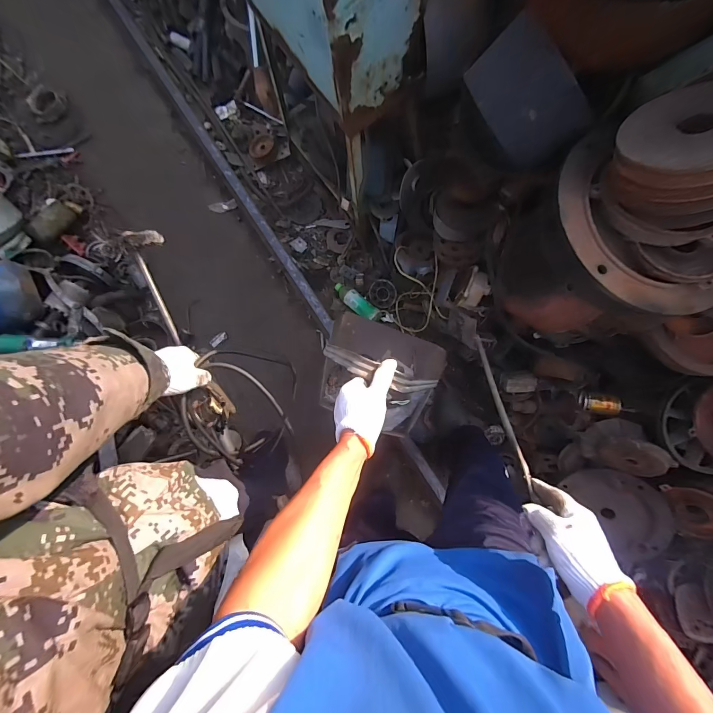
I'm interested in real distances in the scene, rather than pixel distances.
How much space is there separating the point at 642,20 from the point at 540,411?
0.929 m

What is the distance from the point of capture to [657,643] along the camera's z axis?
1.088ft

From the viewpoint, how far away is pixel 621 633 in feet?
1.153

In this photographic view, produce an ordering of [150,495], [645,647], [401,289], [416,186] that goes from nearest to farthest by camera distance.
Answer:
1. [645,647]
2. [150,495]
3. [416,186]
4. [401,289]

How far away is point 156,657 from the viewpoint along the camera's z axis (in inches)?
14.59

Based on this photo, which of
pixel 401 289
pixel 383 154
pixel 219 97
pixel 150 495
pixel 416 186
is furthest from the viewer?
pixel 219 97

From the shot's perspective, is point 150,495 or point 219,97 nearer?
point 150,495

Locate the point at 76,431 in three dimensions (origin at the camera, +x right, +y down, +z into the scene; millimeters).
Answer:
(-249, 67, 304)

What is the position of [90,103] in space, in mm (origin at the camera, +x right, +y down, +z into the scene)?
(-1129, -1073, 1450)

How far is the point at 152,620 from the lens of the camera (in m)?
0.381

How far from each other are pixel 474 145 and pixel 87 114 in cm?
165.0

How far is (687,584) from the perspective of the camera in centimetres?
96.0

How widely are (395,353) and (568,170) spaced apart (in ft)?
2.086

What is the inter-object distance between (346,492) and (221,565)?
20.8 centimetres

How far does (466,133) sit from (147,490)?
0.911 m

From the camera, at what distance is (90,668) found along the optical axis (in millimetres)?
290

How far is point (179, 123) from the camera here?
141.0 cm

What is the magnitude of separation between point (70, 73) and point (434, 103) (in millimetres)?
1664

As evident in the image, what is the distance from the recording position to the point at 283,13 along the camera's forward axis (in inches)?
27.91

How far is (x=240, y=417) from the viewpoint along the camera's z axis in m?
1.371

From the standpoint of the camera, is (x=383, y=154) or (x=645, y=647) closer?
(x=645, y=647)

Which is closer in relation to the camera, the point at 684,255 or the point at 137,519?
the point at 137,519

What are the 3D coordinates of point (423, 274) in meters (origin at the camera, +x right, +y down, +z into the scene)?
(0.225, -0.274, 1.150)
